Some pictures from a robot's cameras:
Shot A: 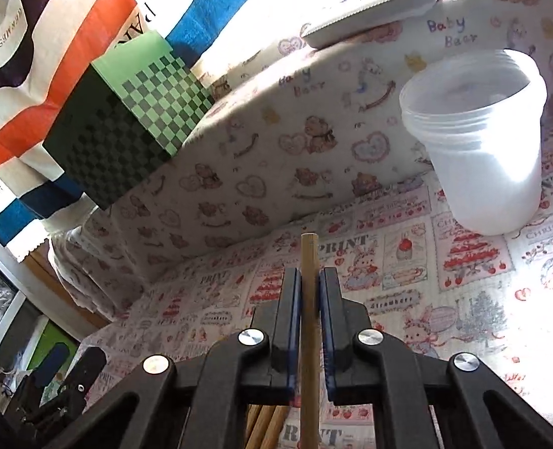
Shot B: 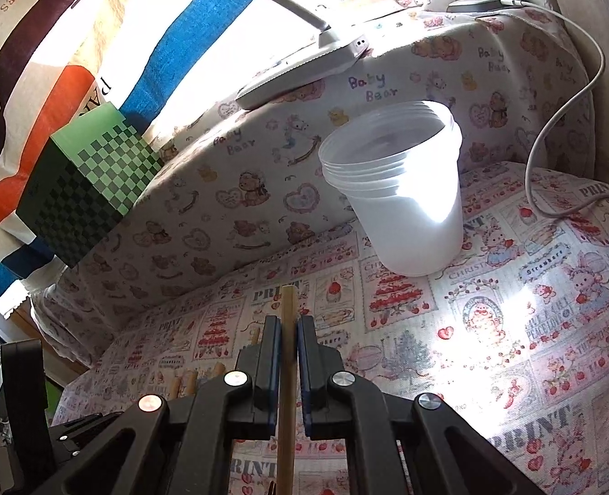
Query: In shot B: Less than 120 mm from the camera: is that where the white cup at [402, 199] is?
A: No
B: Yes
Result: A
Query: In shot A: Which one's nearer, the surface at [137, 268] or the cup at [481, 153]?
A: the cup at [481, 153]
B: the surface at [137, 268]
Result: A
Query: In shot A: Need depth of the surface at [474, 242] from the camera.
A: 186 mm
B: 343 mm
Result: A
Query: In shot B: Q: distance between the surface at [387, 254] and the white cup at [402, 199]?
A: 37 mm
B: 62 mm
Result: B
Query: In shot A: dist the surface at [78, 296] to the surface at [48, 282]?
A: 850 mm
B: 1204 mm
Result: A
